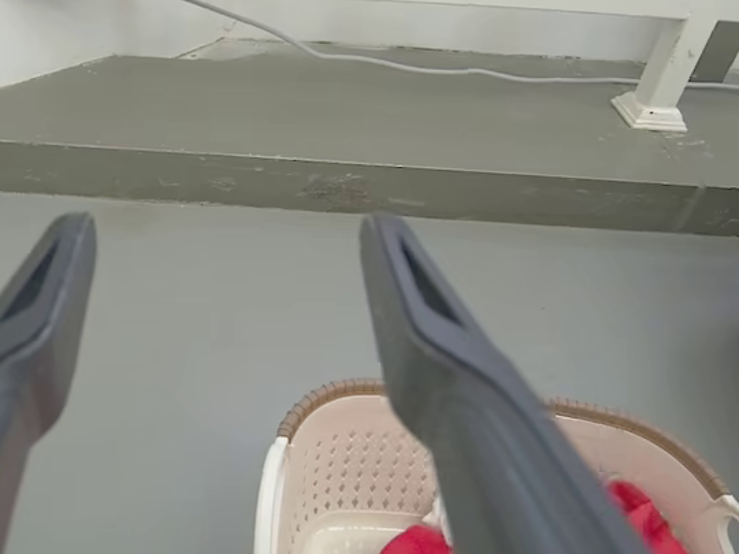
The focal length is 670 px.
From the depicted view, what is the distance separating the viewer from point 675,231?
893 mm

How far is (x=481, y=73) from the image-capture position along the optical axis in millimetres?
983

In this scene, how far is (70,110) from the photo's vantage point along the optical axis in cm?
76.1

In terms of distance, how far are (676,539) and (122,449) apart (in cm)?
39.4

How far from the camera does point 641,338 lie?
2.478ft

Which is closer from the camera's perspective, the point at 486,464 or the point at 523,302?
the point at 486,464

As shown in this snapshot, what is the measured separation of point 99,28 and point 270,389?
56.5cm

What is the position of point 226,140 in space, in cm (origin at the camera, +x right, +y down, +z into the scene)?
(-16.4, -16.0, 76.6)

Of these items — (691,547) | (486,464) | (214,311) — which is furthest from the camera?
(214,311)

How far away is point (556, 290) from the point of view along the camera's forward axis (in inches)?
30.89

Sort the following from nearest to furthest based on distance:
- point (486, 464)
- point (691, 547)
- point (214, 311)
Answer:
point (486, 464), point (691, 547), point (214, 311)

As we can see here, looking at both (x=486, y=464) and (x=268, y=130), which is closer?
(x=486, y=464)

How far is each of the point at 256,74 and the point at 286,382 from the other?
1.521 feet

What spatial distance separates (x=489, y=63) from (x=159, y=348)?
0.665 m

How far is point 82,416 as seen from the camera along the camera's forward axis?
1.830ft

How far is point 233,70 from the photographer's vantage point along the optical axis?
0.890m

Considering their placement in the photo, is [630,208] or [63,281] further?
[630,208]

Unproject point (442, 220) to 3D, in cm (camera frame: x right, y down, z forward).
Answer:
(8.4, -6.8, 83.9)

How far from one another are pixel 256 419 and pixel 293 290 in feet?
0.530

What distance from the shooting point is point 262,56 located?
3.060 feet

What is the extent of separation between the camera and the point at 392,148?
80.8cm

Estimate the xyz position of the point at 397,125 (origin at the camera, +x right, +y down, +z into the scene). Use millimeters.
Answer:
(34, -189, 848)

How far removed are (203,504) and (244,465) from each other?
0.047 meters
